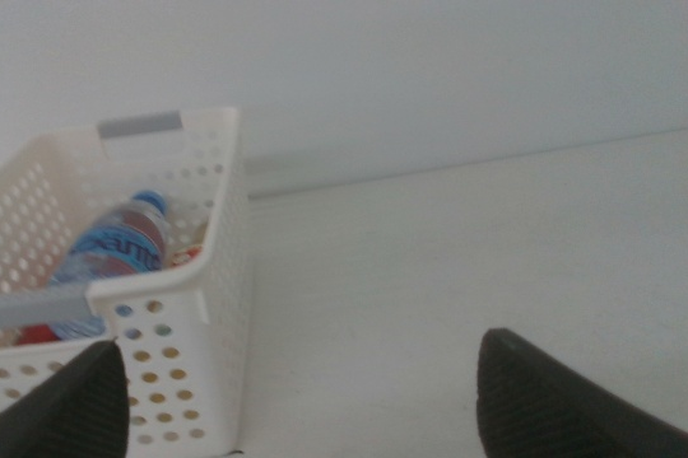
> Do we move right or left to line up with the matt grey strip?
The answer is left.
> How far should I advance the hand so its fingertips are level with the matt grey strip?
387 mm more.
